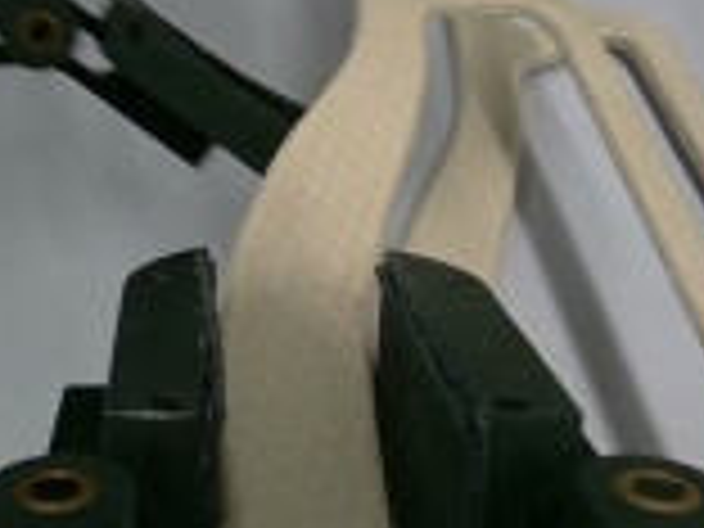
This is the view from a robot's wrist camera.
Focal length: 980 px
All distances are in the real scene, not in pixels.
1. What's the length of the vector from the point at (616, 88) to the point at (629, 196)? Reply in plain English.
The actual distance between the point at (616, 88) and the point at (629, 196) is close to 19 mm.
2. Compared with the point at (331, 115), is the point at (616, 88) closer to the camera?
No.
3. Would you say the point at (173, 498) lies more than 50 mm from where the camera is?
Yes.
